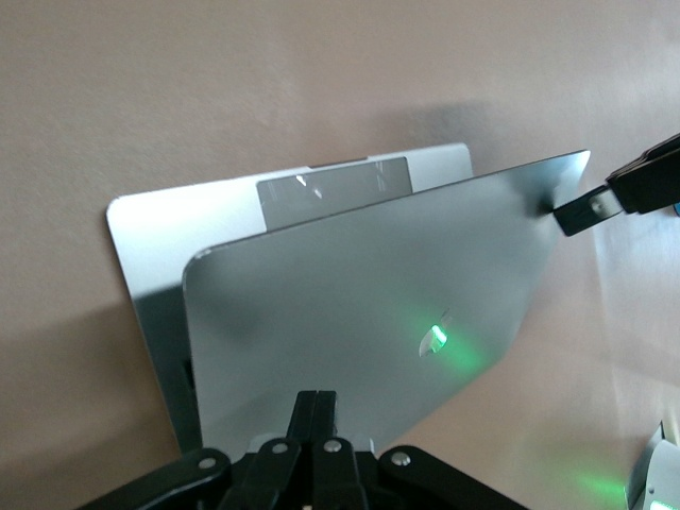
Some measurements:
Give me the range from the camera to pixel (594, 31). Roughly 57.1 centimetres.
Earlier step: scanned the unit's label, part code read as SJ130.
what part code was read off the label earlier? The part code read earlier was SJ130.
Give the 3D distance separating pixel (116, 457) and pixel (594, 31). Roughly 72.6 centimetres.
Which is closer to where the photo was taken from, pixel (231, 130) or the spot at pixel (350, 318)? The spot at pixel (350, 318).
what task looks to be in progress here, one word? Disassembly
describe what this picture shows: Black robot grippers work around a thin silver panel overlapping a flat silver device that looks like a laptop, on a tan surface with a green light reflection.
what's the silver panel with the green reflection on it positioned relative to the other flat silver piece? It is in front of the other silver piece, partly covering it.
